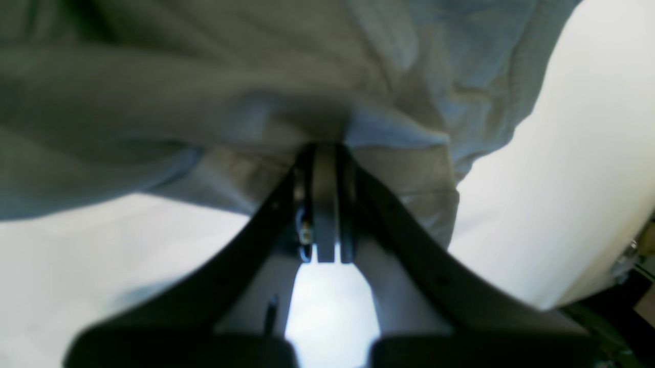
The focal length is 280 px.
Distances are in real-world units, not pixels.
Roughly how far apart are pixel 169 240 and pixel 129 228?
1.5 cm

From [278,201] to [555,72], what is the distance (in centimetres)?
19.5

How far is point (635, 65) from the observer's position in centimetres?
22.3

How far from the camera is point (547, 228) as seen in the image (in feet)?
1.093

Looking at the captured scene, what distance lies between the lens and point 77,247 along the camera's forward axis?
9.4cm

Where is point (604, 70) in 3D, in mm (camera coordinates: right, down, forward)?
(202, -84, 202)

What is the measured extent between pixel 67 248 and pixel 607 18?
300 millimetres

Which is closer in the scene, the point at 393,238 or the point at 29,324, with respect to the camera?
the point at 393,238

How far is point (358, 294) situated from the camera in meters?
0.204

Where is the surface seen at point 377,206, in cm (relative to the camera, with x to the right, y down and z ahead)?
(1.4, 0.6, 8.2)

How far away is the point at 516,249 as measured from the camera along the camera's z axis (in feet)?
1.042

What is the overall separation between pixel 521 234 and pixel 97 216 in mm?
357

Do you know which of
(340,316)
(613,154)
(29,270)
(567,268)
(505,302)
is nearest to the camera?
(505,302)

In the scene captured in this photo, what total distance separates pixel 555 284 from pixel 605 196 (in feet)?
0.744

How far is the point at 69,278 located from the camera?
0.320 ft

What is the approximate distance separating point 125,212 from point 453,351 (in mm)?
105

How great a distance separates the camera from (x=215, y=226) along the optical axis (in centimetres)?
11.2

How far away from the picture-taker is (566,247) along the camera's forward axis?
16.61 inches

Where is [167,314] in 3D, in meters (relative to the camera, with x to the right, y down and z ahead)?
(-0.028, 0.023, 0.049)

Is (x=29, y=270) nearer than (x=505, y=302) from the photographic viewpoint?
No

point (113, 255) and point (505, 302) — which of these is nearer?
point (505, 302)

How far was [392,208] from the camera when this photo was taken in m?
0.084

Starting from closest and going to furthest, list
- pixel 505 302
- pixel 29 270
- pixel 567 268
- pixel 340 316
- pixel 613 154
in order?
1. pixel 505 302
2. pixel 29 270
3. pixel 340 316
4. pixel 613 154
5. pixel 567 268
